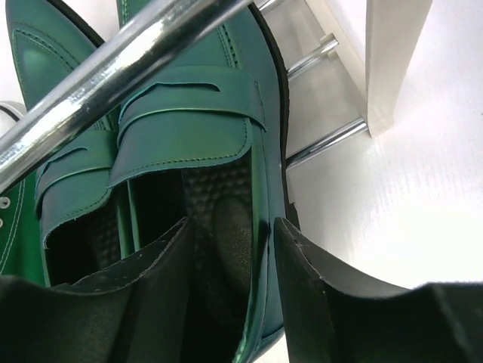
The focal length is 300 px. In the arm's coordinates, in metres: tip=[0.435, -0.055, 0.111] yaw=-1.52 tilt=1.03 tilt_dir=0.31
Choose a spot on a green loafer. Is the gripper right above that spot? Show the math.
Green loafer: at (201, 138)
Spot straight below the gripper: (234, 224)
Gap right in the image ~ -0.005 m
Gap up in the image ~ 0.039 m
Image right, in the arm's axes = (cos(yaw), sin(yaw)) = (cos(-1.52), sin(-1.52)) = (0.051, -0.999)
Image up, in the arm's axes = (-sin(yaw), cos(yaw)) = (0.999, 0.051)
Move = gap right * image right + gap up * image up = -0.005 * (0.051, -0.999) + 0.039 * (0.999, 0.051) = (0.039, 0.007) m
New position = tip + move = (0.435, -0.055) + (0.039, 0.007) = (0.474, -0.048) m
Distance to move = sqrt(0.039**2 + 0.007**2) = 0.040 m
Lined up (within 0.02 m)? 0.040 >= 0.02, so no
